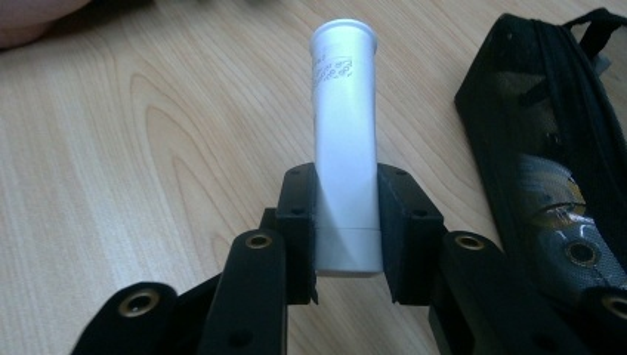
Query: Suppose a toy car drives from the black pouch straight to the photo's right side. Does it have to cross the middle of the photo?
Result: no
Query: If the image were displayed upside down on a monitor, which of the white squeeze tube or the black pouch would a viewer see further down the screen?
Result: the white squeeze tube
Query: After flipping this image so top swaps with bottom, is the black pouch on the left or right?
Result: right
